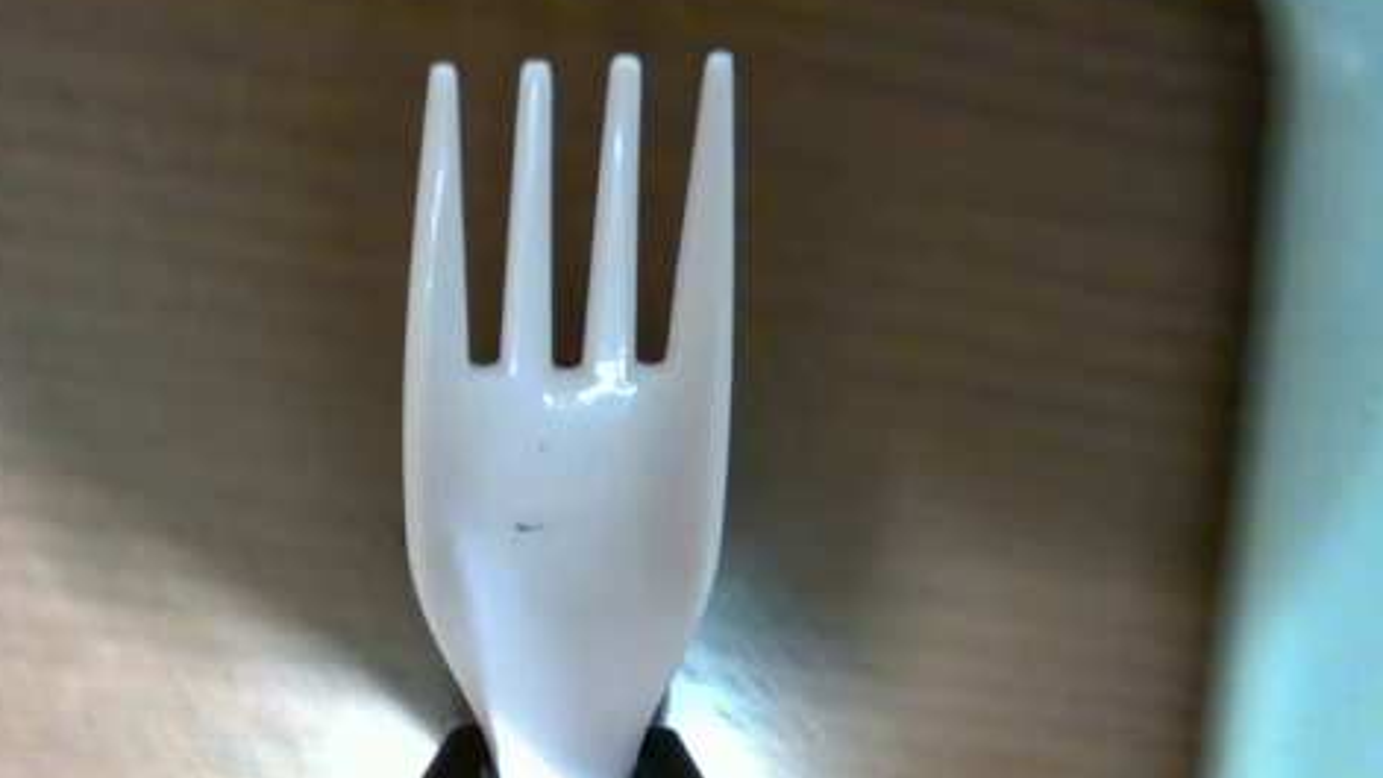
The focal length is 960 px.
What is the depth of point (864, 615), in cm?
9.5
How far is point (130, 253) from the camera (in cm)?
7.7
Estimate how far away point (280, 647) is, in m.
0.10
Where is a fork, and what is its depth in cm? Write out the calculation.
Pixel: (565, 456)
Endpoints: (407, 505), (721, 513)
Span in the image = sqrt((721 - 407)^2 + (513 - 505)^2) = 314 px
Actual span: about 2.8 cm
Depth = focal length * actual span / span in the image = 960 * 2.8 / 314 = 8.6 cm
